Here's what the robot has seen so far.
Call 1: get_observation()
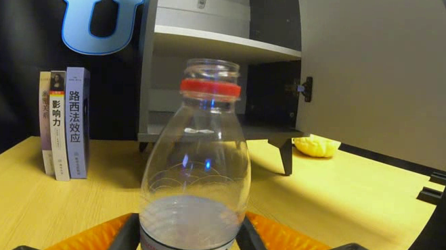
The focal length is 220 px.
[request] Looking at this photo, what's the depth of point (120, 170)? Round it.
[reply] roughly 48 centimeters
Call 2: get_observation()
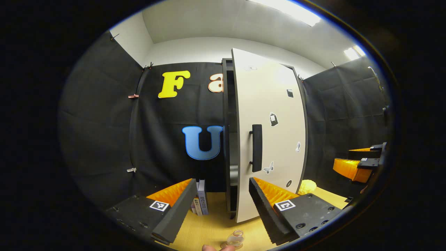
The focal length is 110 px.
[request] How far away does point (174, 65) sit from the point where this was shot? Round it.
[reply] roughly 88 centimeters
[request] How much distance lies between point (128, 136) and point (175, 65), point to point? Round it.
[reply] roughly 87 centimeters
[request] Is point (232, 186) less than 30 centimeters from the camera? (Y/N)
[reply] N
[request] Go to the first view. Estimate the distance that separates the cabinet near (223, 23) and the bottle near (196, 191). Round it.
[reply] roughly 70 centimeters
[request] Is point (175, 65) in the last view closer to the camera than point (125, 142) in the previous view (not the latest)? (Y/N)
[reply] N
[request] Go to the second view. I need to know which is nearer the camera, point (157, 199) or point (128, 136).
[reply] point (157, 199)
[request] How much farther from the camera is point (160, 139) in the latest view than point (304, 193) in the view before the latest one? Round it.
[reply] 37 centimeters
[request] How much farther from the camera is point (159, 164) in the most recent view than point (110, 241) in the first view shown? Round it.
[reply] 71 centimeters
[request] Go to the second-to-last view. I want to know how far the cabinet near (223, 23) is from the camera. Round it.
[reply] roughly 66 centimeters
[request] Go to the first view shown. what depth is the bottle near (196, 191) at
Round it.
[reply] roughly 10 centimeters
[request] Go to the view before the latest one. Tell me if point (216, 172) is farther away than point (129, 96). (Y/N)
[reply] N
